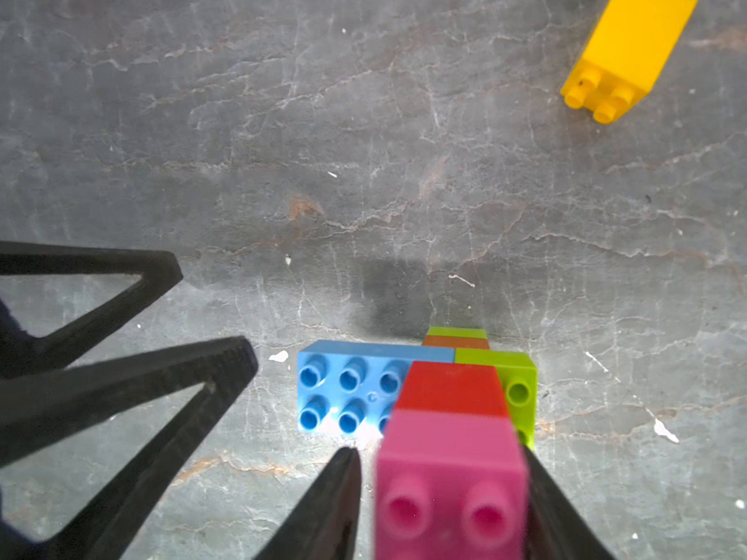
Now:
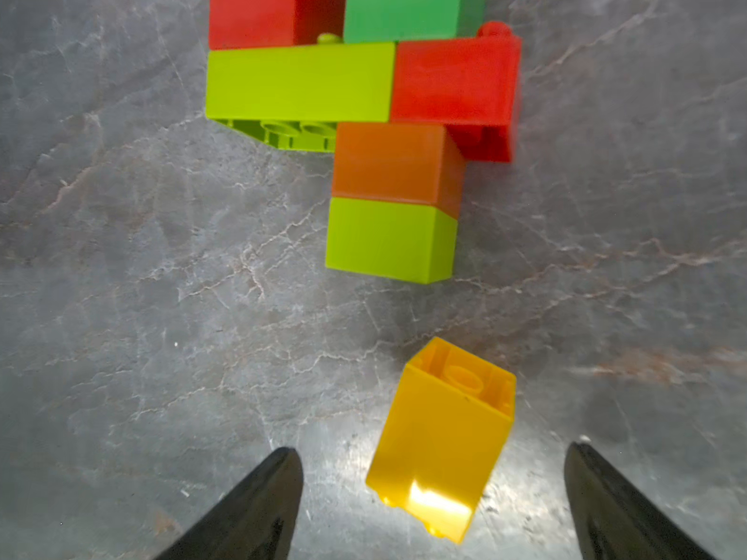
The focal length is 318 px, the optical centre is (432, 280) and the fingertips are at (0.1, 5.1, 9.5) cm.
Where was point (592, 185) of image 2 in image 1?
out of view
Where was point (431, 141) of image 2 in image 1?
out of view
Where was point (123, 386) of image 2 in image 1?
[271, 74]
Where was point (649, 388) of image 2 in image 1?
[736, 53]
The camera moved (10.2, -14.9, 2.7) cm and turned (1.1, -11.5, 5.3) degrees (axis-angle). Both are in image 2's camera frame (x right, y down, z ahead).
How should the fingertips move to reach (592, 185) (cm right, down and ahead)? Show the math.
Match in image 1: out of view, so can't triangulate
Estimated depth ~ 10.1 cm
Right of the camera ~ 5.1 cm
Down from the camera ~ -2.8 cm
From the fingertips = (right, down, depth) - fingertips = (5.1, -2.8, 10.1) - (0.1, 5.1, 9.5) = (5.0, -7.9, 0.6) cm
Would the fingertips close on that exact spot? no
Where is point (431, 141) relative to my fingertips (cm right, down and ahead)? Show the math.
Match in image 1: out of view, so can't triangulate
Estimated depth ~ 8.2 cm
Right of the camera ~ 0.0 cm
Down from the camera ~ -3.3 cm
From the fingertips = (right, down, depth) - fingertips = (0.0, -3.3, 8.2) - (0.1, 5.1, 9.5) = (-0.1, -8.4, -1.3) cm
Would the fingertips close on that exact spot? no
